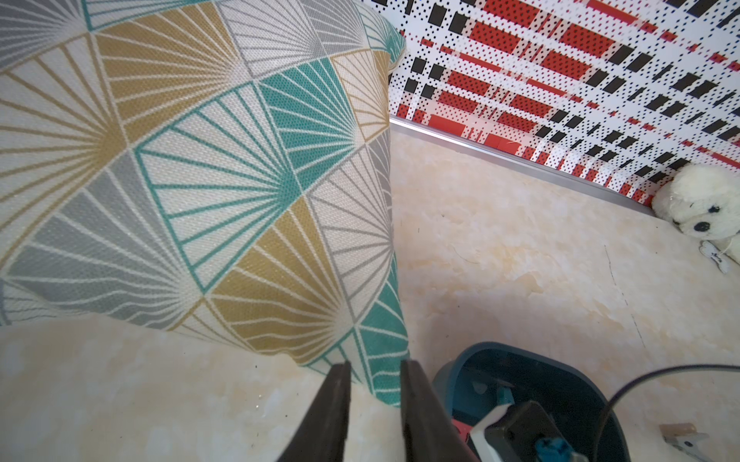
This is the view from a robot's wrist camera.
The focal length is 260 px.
<question>To aim at the patterned pillow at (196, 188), must I shift up or down in what my camera sees? Use a full sentence.</question>
<answer>For pointing at the patterned pillow, the required shift in the wrist image is up.</answer>
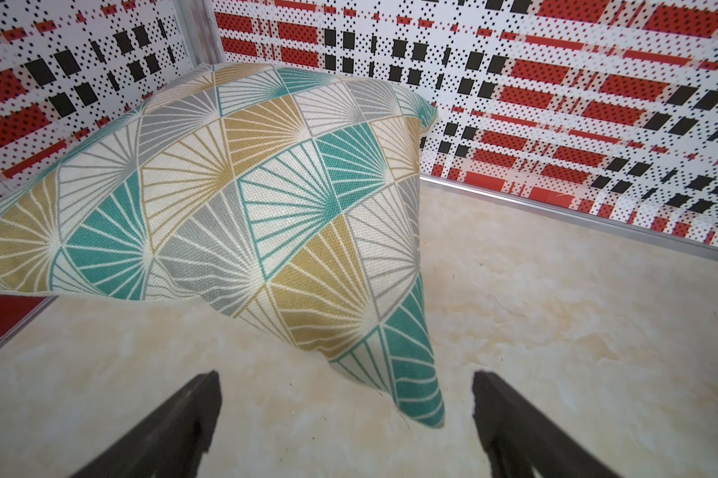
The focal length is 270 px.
<question>To aim at the pillow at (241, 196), must I shift up or down in what my camera sees? Use a full sentence.</question>
<answer>For pointing at the pillow, the required shift in the wrist image is up.</answer>
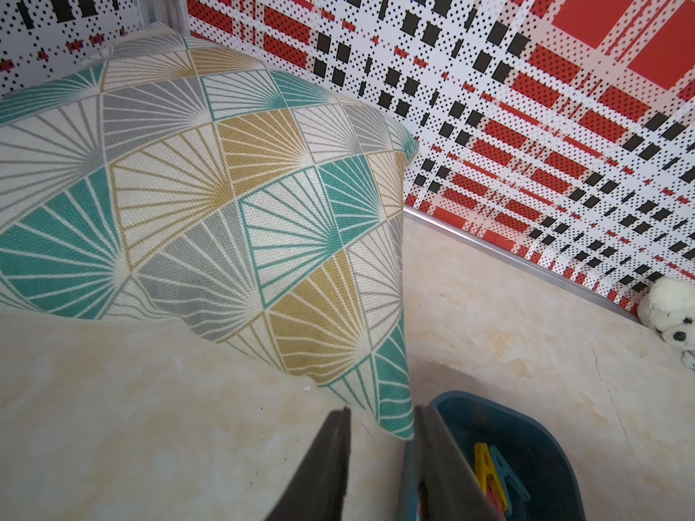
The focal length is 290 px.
<question>To aim at the yellow clothespin, must I shift up or down in what my camera sees? Use a full sentence.</question>
<answer>For pointing at the yellow clothespin, the required shift in the wrist image is down.</answer>
